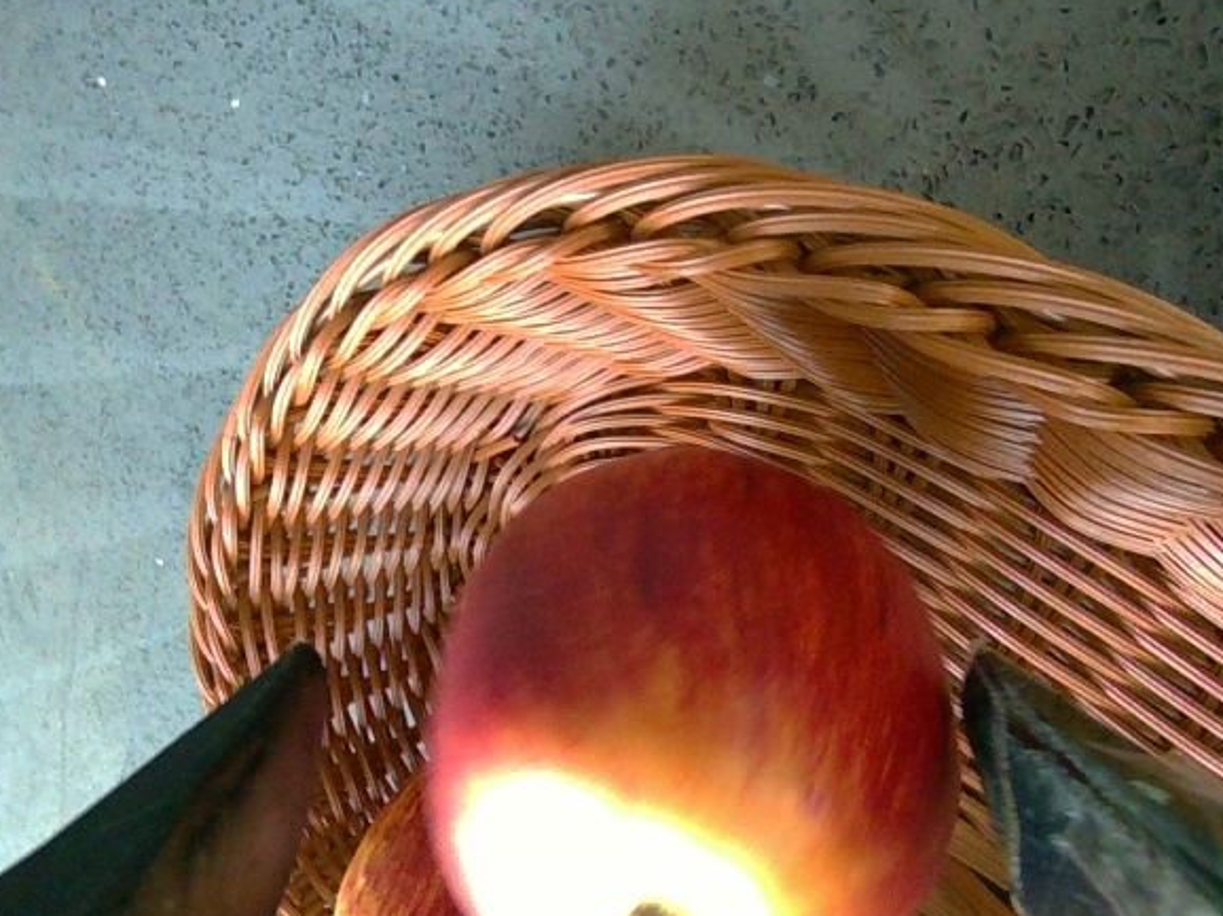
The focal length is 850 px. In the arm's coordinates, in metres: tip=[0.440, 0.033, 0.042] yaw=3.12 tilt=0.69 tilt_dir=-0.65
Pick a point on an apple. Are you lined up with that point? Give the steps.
Apple: pixel (695, 779)
Going straight down, the gripper lands at: (633, 674)
Error right in the image ≈ 0.013 m
Error up in the image ≈ -0.005 m
Image right, in the arm's axes = (cos(yaw), sin(yaw)) = (cos(3.12), sin(3.12)) = (-1.000, 0.022)
Image up, in the arm's axes = (-sin(yaw), cos(yaw)) = (-0.022, -1.000)
Move = error right × image right + error up × image up = 0.013 × (-1.000, 0.022) + (-0.005) × (-0.022, -1.000) = (-0.013, 0.005) m
New position = tip + move = (0.440, 0.033) + (-0.013, 0.005) = (0.427, 0.038) m
Length of the move = √((-0.013)² + 0.005²) = 0.014 m
Lined up (within 0.02 m)? 0.014 < 0.02, so yes
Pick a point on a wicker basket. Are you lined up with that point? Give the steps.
Wicker basket: pixel (591, 356)
Going straight down, the gripper lands at: (633, 674)
Error right in the image ≈ -0.050 m
Error up in the image ≈ 0.040 m
Image right, in the arm's axes = (cos(yaw), sin(yaw)) = (cos(3.12), sin(3.12)) = (-1.000, 0.022)
Image up, in the arm's axes = (-sin(yaw), cos(yaw)) = (-0.022, -1.000)
Move = error right × image right + error up × image up = -0.050 × (-1.000, 0.022) + 0.040 × (-0.022, -1.000) = (0.049, -0.041) m
New position = tip + move = (0.440, 0.033) + (0.049, -0.041) = (0.489, -0.008) m
Length of the move = √(0.049² + (-0.041)²) = 0.064 m
Lined up (within 0.02 m)? 0.064 ≥ 0.02, so no
